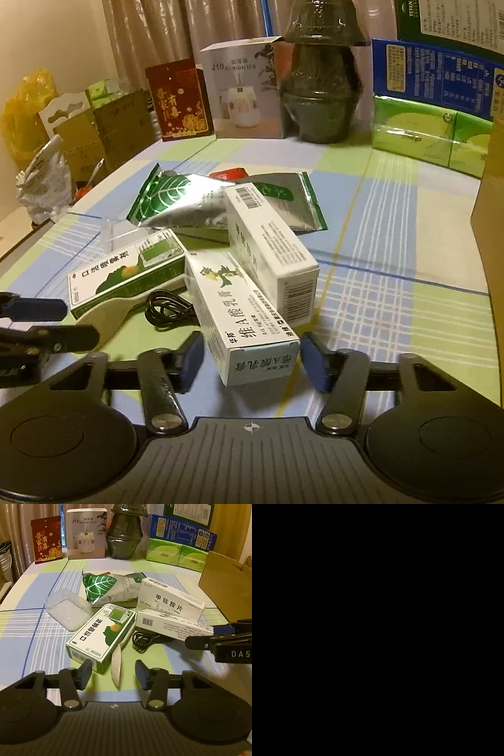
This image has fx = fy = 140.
<question>Who is nearer to the camera, the foil leaf pouch near (105, 587) or the humidifier box near (87, 533)?</question>
<answer>The foil leaf pouch.</answer>
<question>Given pixel (206, 548) and the red packet near (47, 541), return the one farther from the camera.</question>
<answer>Pixel (206, 548).</answer>
<question>From this vantage point, how far off is the green-and-white medicine box near (101, 634)? Round it.</question>
<answer>19 centimetres.</answer>
